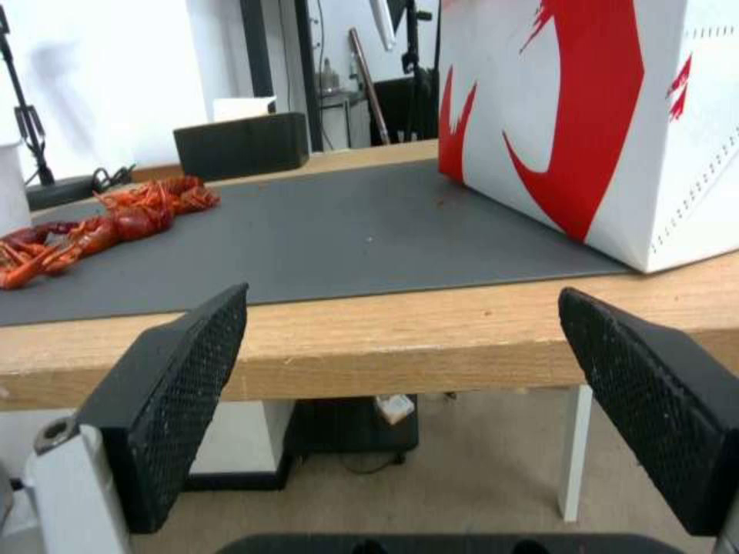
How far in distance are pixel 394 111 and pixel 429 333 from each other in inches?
100.39

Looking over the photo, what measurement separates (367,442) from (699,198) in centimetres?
107.0

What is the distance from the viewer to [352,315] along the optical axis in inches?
8.94

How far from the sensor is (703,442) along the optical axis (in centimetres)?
7.0

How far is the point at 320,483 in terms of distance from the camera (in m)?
1.149

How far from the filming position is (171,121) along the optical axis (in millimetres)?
809

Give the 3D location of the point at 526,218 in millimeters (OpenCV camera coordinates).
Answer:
(133, -36, 315)

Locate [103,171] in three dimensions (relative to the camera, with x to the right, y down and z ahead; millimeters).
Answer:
(-552, -162, 768)

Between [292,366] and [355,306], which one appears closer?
[292,366]

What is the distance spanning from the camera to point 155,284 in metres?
0.307

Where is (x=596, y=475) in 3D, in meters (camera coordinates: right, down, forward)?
(0.638, 0.419, 1.038)

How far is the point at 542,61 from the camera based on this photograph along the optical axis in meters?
0.247

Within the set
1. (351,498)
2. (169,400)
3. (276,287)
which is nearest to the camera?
(169,400)

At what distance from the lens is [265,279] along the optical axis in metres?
0.285

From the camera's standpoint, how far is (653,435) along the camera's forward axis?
0.082 m

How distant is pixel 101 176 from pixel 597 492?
1.338m

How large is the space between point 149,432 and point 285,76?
1.120 metres

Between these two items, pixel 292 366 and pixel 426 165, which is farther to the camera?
pixel 426 165

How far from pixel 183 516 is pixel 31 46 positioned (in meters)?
0.985

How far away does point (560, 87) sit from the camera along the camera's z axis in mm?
239

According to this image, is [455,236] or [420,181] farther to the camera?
[420,181]

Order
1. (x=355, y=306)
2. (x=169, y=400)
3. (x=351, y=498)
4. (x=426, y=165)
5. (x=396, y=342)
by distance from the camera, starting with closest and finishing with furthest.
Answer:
(x=169, y=400) → (x=396, y=342) → (x=355, y=306) → (x=426, y=165) → (x=351, y=498)

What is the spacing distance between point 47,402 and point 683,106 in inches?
14.99
